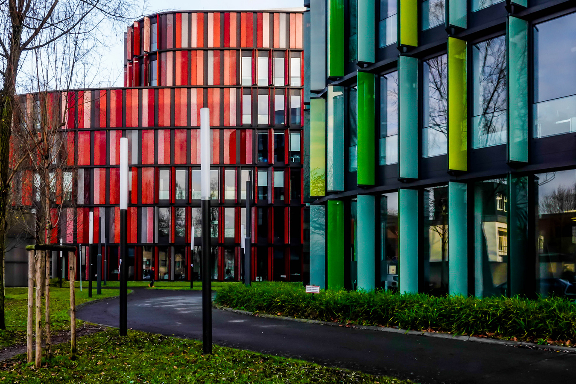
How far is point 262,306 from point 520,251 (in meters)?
6.54

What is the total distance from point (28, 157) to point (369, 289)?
19.1m

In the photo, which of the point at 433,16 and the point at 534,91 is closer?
the point at 534,91

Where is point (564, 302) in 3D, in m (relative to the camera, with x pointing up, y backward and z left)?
(-2.00, -11.27, -5.01)

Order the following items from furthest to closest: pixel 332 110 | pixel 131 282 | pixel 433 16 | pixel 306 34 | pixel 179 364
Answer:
pixel 131 282, pixel 306 34, pixel 332 110, pixel 433 16, pixel 179 364

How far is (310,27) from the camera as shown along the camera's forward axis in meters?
24.4

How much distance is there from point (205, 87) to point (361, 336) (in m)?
39.9

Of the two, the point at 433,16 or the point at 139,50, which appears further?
the point at 139,50

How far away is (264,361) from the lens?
8.89 meters

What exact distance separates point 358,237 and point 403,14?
6.58 metres

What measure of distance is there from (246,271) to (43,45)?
1326 centimetres

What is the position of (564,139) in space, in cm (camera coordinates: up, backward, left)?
(113, -1351, -599)

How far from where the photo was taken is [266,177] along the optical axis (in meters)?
48.5

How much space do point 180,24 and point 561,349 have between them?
150ft

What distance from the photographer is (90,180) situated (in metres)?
48.8

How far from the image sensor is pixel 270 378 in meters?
7.76

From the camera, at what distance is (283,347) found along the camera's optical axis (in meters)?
10.5

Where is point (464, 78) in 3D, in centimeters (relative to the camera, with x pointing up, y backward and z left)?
(288, -1572, -447)

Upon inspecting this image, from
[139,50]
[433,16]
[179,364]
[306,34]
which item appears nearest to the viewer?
[179,364]

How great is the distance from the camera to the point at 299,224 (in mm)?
48141

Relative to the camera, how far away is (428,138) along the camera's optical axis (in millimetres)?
16970

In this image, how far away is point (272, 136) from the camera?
160 feet

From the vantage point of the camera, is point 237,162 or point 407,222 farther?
point 237,162
